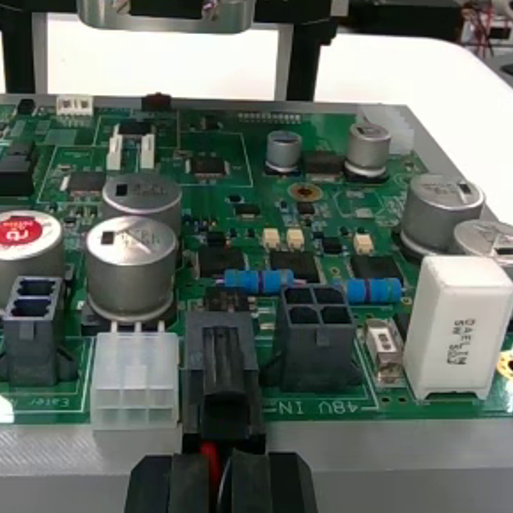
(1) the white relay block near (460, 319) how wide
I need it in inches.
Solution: 0.6 inches
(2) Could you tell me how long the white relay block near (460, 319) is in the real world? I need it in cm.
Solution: 2.4 centimeters
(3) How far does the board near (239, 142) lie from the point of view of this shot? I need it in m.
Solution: 0.222 meters
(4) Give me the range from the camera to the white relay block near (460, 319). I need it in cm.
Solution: 11.5 centimeters
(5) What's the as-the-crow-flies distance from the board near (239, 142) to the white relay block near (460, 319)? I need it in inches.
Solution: 4.6 inches
